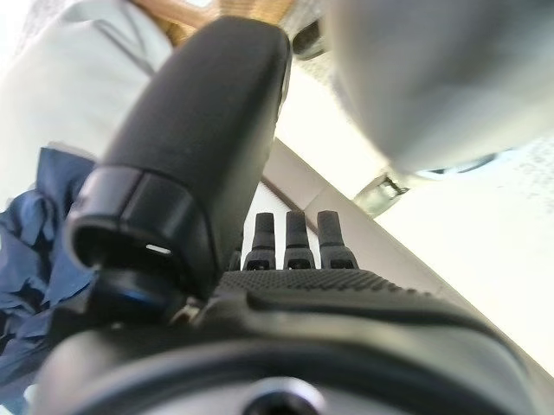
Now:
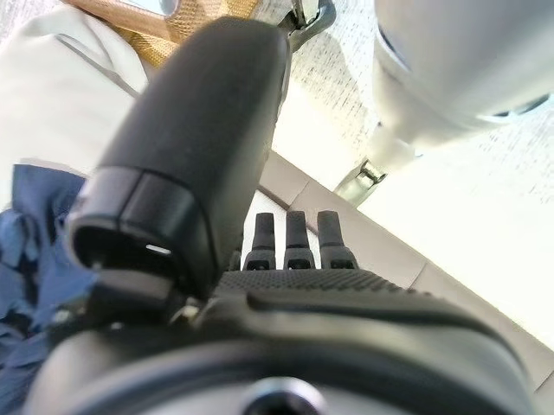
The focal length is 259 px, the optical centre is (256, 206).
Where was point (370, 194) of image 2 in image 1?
[392, 204]
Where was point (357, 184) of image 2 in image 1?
[380, 193]
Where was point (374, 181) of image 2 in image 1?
[398, 192]
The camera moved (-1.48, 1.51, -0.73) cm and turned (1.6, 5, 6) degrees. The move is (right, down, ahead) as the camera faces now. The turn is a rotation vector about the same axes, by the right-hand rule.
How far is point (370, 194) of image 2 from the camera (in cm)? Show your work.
Match in image 1: (392, 204)
Lens distortion: small
With the camera's turn undone = (392, 204) rotated by (-1.6, -5, -6) degrees = (364, 199)
Disparity in x = 364 − 370 = -6 px, too small to triangulate
Depth by eye ≈ 58.0 cm
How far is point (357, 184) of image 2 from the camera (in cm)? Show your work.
Match in image 1: (380, 193)
Lens distortion: small
With the camera's turn undone = (380, 193) rotated by (-1.6, -5, -6) degrees = (352, 189)
Disparity in x = 352 − 357 = -5 px, too small to triangulate
Depth by eye ≈ 57.5 cm
